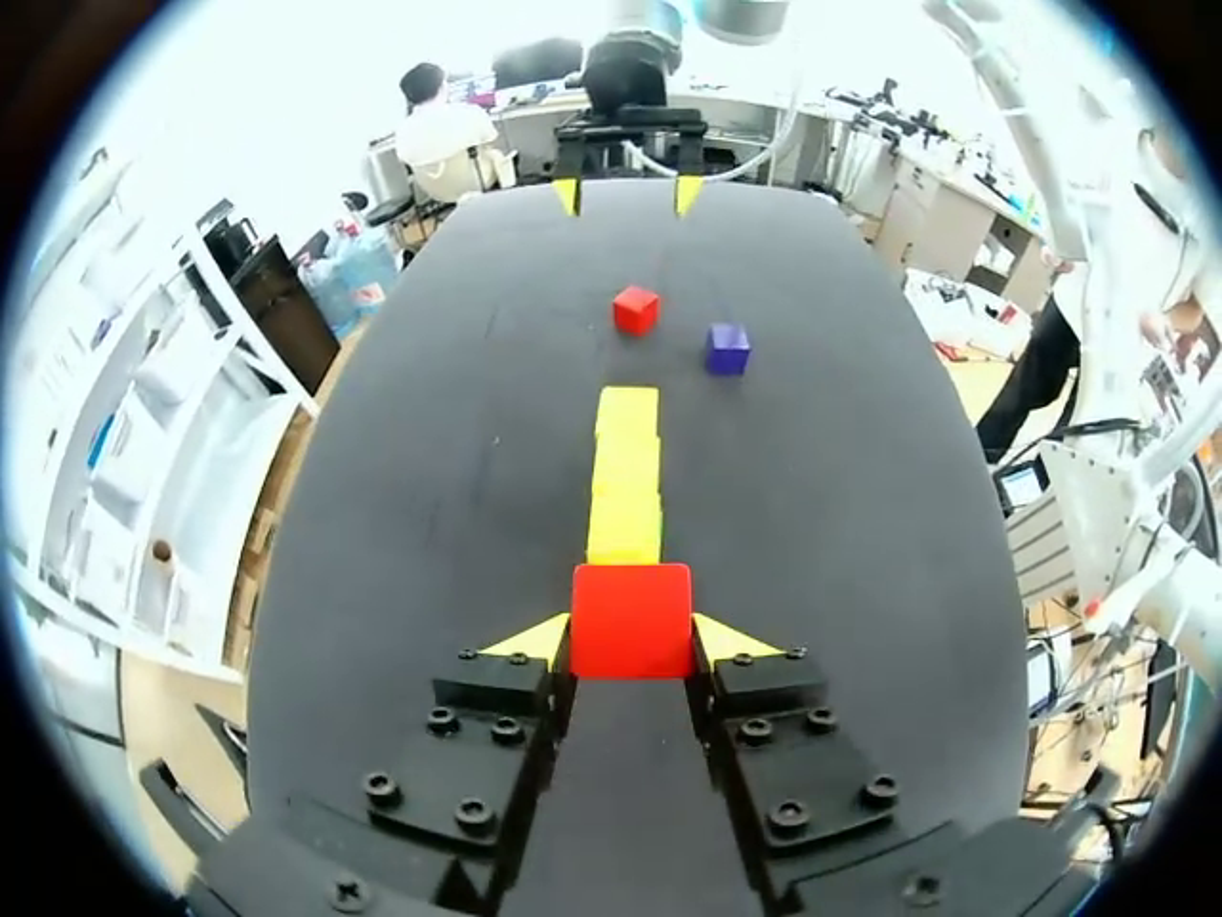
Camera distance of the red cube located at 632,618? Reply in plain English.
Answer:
The estimated depth of the red cube located at 632,618 from the camera is 98 millimeters.
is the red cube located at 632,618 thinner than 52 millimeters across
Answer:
yep
